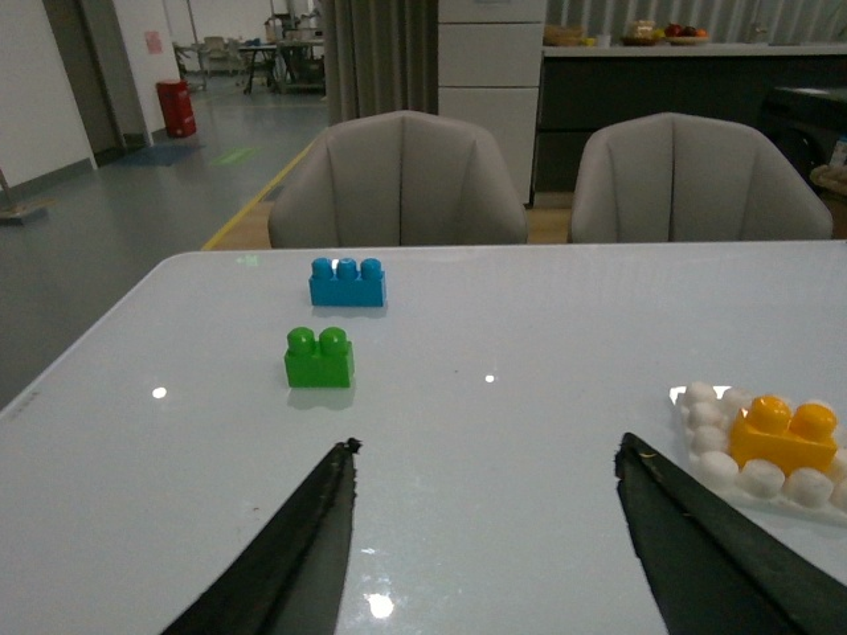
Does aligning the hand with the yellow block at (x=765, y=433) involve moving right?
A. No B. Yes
B. Yes

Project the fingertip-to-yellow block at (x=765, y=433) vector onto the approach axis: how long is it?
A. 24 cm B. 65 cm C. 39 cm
A. 24 cm

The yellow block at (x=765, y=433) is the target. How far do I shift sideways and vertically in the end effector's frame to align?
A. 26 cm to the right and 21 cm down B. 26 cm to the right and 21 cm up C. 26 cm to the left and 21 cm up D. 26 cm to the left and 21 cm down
A. 26 cm to the right and 21 cm down

